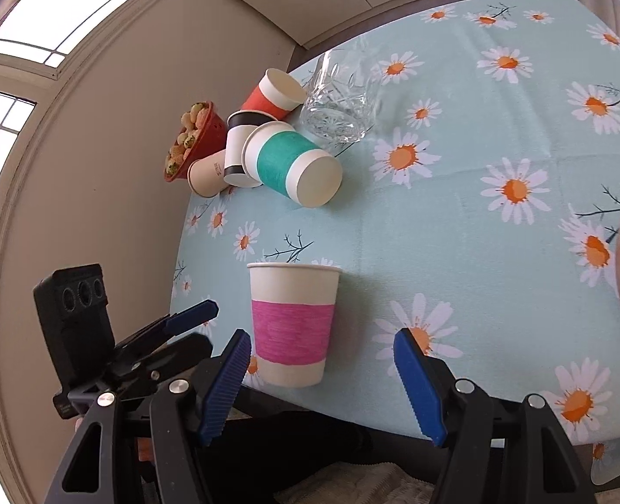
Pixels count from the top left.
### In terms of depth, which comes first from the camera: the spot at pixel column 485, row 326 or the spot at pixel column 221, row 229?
the spot at pixel column 485, row 326

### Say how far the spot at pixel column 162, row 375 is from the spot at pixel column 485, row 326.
205 millimetres

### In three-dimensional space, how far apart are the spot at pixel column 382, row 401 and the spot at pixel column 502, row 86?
296 millimetres

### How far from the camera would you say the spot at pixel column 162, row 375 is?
128 millimetres

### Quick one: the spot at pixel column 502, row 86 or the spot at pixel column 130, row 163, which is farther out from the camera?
the spot at pixel column 130, row 163

